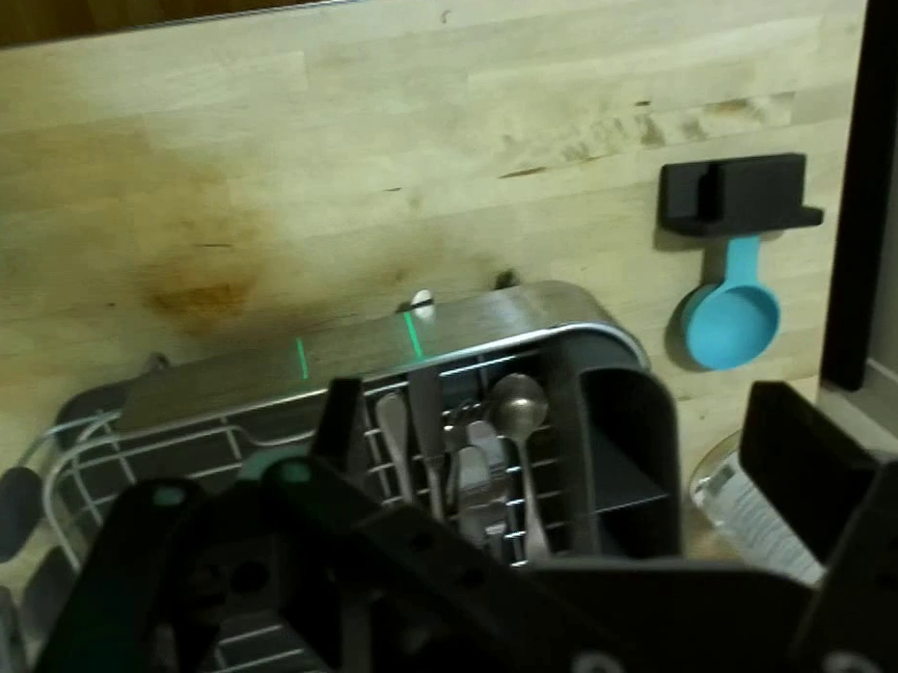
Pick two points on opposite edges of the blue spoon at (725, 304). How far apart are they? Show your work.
Real span ≈ 6.4 cm
Opposite edges: (682, 318), (771, 291)
Span in pixels = √((771 − 682)² + (318 − 291)²) = 93 px
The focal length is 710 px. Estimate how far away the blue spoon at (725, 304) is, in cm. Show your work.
Distance from the camera = focal length × real span ÷ span in pixels = 710 × 6.4 ÷ 93 = 48.9 cm
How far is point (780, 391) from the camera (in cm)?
14.6
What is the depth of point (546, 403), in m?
0.482
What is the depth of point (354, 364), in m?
0.400
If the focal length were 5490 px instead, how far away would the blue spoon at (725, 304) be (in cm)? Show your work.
Distance from the camera = focal length × real span ÷ span in pixels = 5490 × 6.4 ÷ 93 = 377.8 cm
